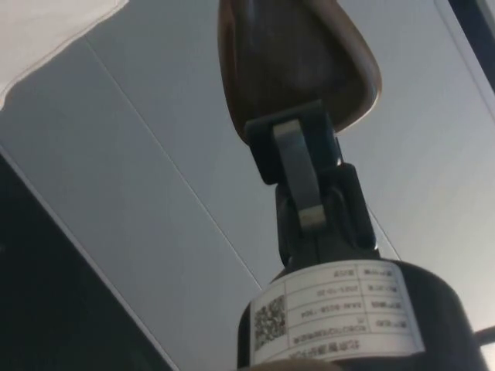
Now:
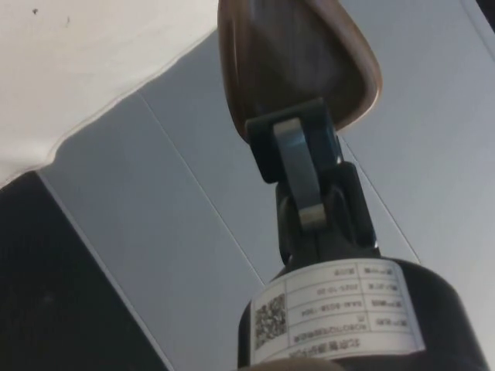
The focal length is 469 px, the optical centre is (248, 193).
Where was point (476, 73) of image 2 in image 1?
[417, 14]
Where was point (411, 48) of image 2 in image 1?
out of view
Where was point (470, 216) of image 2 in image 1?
[408, 152]
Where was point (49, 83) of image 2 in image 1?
[4, 27]
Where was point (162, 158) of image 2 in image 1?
[109, 102]
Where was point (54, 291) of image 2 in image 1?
[5, 240]
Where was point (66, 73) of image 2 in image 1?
[21, 15]
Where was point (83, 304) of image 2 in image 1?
[36, 252]
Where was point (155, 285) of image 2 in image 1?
[108, 231]
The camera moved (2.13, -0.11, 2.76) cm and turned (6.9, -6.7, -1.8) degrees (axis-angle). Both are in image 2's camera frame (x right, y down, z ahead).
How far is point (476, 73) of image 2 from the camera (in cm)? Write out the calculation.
Same point in image 1: (417, 14)
Lens distortion: small
Without the rotation = (417, 14) rotated by (-6.9, 6.7, 1.8) degrees = (479, 75)
Parallax in x = 479 - 476 = 3 px, too small to triangulate
Depth ≈ 110.8 cm
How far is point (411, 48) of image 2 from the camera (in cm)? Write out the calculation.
Same point in image 1: out of view, so can't triangulate
Depth ≈ 112.4 cm
